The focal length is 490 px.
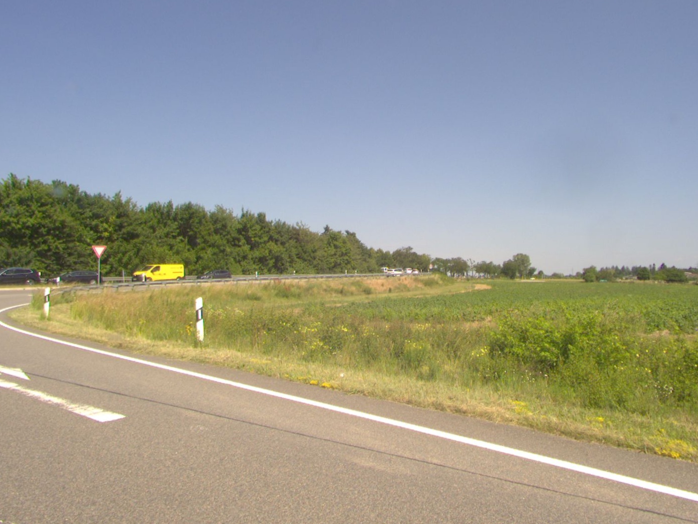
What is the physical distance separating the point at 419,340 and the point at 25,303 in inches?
853

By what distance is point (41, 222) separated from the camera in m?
48.7

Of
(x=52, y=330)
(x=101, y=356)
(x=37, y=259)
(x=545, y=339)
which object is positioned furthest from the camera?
(x=37, y=259)

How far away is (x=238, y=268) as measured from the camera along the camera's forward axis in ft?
226

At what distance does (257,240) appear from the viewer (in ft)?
239

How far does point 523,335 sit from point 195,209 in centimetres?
6358

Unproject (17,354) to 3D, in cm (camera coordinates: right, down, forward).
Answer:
(-601, 161, 904)

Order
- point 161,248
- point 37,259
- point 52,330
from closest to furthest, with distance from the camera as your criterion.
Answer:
point 52,330 → point 37,259 → point 161,248

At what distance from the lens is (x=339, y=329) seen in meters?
11.5

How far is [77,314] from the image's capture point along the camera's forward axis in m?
18.9

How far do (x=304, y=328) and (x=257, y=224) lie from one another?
228 ft

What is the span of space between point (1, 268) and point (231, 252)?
1096 inches

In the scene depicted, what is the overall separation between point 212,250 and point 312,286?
16.9 meters

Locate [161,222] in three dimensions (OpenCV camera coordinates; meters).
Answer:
(-24.23, -4.97, 64.05)

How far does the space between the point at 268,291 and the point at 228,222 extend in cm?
2512

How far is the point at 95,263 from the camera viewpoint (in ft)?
170

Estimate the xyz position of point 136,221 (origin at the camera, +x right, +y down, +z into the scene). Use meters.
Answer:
(-26.10, -4.83, 60.95)

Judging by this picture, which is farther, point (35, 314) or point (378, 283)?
point (378, 283)

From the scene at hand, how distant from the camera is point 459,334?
33.1 ft

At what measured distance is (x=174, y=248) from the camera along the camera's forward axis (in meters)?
61.2

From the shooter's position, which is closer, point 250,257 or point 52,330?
point 52,330

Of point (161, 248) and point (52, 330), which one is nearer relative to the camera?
point (52, 330)

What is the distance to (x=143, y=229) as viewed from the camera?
5918 centimetres
